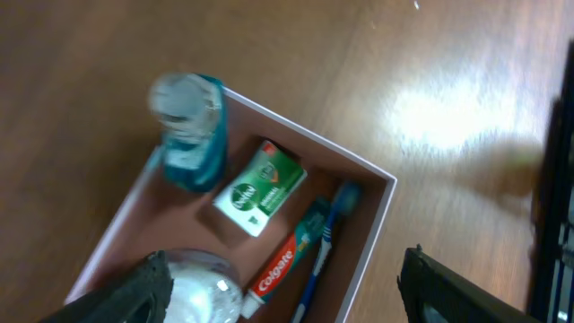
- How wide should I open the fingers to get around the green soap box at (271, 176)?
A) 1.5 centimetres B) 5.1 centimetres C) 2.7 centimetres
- B) 5.1 centimetres
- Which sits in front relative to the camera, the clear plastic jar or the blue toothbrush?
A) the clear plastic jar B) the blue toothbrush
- A) the clear plastic jar
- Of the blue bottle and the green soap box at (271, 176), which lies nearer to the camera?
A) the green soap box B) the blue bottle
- B) the blue bottle
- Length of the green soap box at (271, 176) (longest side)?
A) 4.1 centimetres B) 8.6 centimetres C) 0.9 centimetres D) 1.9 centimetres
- B) 8.6 centimetres
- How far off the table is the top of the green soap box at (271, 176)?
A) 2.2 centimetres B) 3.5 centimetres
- B) 3.5 centimetres
